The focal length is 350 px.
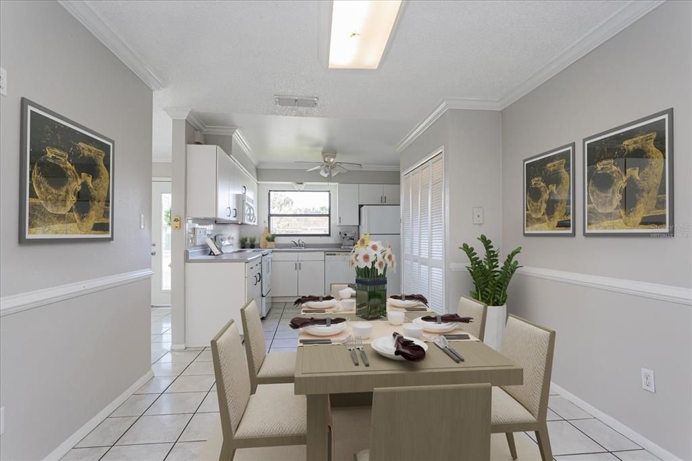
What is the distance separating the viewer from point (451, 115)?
134 inches

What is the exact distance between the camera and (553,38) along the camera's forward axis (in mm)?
2279

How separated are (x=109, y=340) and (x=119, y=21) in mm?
2007

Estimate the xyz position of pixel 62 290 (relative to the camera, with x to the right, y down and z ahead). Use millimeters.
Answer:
(-1511, 319, 1872)

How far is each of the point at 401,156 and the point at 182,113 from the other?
3.02 metres

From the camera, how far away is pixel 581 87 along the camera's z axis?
2.41 meters

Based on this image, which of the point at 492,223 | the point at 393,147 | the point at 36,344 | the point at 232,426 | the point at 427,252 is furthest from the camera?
the point at 393,147

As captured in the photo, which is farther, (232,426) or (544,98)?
(544,98)

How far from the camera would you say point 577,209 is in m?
2.43

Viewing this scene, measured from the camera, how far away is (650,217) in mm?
1886

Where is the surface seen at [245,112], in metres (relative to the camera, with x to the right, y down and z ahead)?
(-1.04, -1.23, 3.65)

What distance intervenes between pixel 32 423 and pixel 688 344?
3220 millimetres

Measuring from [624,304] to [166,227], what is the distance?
5979 mm

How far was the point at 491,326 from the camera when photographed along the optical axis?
2953 mm

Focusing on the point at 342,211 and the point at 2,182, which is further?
the point at 342,211

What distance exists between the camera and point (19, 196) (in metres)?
1.62

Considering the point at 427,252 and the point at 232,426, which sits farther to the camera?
the point at 427,252

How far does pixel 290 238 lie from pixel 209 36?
16.3 ft

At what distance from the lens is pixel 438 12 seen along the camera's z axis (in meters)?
1.99

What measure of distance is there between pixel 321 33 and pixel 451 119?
1.68 metres

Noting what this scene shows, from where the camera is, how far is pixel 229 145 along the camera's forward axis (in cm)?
445

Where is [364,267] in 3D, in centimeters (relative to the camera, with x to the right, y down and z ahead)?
(10, 20, 193)

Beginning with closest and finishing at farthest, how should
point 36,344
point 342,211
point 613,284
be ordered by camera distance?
1. point 36,344
2. point 613,284
3. point 342,211
